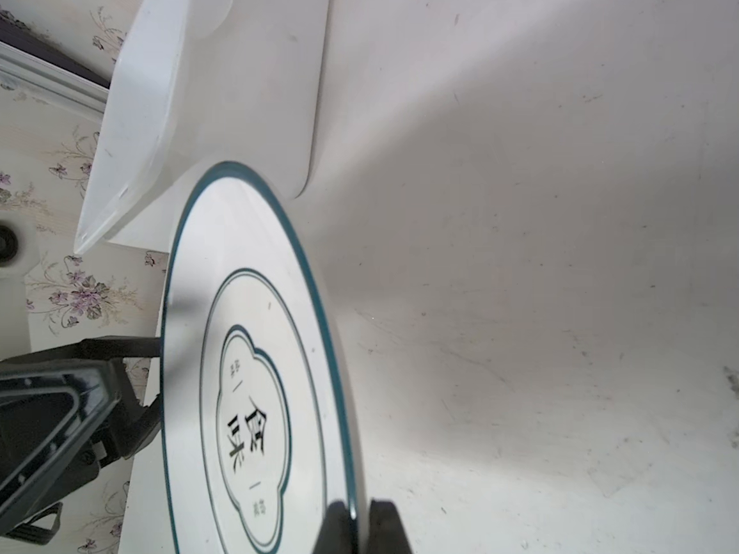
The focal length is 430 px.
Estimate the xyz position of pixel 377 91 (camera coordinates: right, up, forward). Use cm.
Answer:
(0.6, 15.1, 37.5)

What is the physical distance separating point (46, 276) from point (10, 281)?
0.583m

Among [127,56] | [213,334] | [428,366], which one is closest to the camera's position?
[213,334]

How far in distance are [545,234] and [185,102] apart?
0.895 ft

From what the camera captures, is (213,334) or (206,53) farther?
(206,53)

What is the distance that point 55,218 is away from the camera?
2.312ft

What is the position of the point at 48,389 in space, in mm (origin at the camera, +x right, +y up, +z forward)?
(-127, -42, 166)

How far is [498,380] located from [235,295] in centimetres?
14.6

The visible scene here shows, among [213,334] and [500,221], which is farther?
[500,221]

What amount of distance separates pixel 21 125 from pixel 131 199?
1.697 ft

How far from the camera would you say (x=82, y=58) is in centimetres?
74.5

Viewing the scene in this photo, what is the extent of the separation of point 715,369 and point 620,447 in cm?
4.6

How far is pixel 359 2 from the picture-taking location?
0.428m

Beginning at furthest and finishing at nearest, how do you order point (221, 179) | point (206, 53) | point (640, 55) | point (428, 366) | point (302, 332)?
point (206, 53)
point (428, 366)
point (640, 55)
point (221, 179)
point (302, 332)

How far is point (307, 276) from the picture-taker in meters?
0.103

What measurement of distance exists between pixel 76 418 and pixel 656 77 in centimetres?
29.0

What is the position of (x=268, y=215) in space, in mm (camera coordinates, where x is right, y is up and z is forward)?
(-32, 18, 134)

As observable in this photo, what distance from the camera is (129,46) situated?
0.639m

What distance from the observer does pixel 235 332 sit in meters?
0.169

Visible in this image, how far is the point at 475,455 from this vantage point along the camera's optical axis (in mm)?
234

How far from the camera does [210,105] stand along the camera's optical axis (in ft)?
1.129

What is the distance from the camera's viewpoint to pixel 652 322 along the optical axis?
0.187 meters
